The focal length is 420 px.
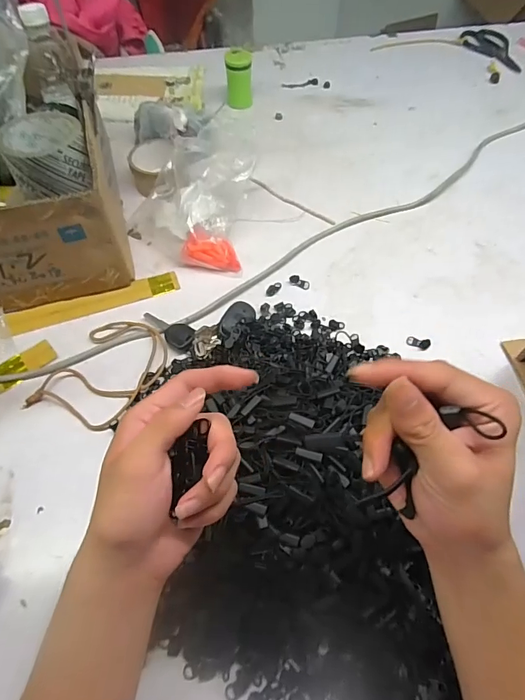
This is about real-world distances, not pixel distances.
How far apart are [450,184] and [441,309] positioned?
0.255 meters

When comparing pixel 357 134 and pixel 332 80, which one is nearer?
pixel 357 134

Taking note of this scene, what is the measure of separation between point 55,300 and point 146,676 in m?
0.421

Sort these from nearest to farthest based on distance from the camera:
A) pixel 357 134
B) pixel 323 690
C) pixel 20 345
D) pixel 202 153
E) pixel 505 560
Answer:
pixel 505 560 < pixel 323 690 < pixel 20 345 < pixel 202 153 < pixel 357 134

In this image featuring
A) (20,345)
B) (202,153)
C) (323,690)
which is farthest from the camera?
(202,153)

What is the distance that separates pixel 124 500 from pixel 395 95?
0.887 m

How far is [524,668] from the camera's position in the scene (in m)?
0.228

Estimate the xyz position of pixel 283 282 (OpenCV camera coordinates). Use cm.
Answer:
(2.9, -9.1, 56.7)

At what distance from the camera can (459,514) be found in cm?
20.0

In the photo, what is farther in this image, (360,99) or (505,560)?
(360,99)

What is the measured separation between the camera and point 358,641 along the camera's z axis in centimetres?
33.6

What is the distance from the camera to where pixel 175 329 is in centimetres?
51.4

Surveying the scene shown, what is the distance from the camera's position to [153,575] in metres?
0.243

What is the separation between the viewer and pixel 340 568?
13.67 inches

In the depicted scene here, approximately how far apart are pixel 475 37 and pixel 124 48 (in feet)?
2.640

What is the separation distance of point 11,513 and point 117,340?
8.16 inches

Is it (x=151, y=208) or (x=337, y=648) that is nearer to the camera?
(x=337, y=648)

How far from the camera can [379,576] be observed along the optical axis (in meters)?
0.345

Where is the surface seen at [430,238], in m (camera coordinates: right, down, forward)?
(0.243, -0.162, 0.605)

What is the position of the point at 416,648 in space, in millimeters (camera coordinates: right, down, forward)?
(121, 236, 333)

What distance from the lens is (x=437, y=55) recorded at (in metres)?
0.887

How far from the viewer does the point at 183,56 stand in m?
0.948

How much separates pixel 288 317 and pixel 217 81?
585mm
